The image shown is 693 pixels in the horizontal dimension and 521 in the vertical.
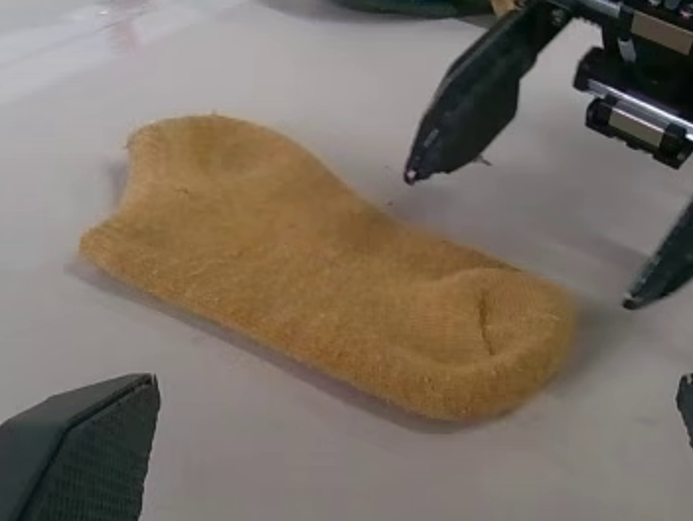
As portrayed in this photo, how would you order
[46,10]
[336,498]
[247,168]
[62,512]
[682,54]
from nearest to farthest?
[62,512] → [336,498] → [682,54] → [247,168] → [46,10]

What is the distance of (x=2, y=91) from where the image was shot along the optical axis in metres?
0.334

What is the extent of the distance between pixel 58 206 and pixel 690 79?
0.201 meters

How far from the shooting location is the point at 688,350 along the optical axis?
22.3 cm

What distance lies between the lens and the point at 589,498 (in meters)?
0.177

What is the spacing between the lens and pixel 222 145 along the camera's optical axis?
0.278m

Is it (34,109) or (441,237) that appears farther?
(34,109)

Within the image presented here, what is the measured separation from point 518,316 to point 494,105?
0.071 m

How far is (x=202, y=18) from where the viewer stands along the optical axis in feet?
1.362

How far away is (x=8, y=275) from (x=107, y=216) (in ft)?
0.135

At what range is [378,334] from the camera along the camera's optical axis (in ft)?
0.674

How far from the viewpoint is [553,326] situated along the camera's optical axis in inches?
8.27

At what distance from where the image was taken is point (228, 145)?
0.278 m

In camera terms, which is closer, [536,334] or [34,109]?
[536,334]

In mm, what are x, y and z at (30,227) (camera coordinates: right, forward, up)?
(-103, 254, 10)

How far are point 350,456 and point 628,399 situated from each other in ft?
0.256

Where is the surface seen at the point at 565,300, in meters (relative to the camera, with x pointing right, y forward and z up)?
(0.063, 0.224, -0.012)

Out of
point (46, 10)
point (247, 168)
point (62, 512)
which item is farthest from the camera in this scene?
point (46, 10)

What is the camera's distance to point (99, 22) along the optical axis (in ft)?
1.325

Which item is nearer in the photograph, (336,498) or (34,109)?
(336,498)

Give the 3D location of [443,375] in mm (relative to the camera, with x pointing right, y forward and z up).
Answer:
(24, 193, -29)

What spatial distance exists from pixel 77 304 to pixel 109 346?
0.072 feet

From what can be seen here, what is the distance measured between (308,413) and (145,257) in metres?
0.072
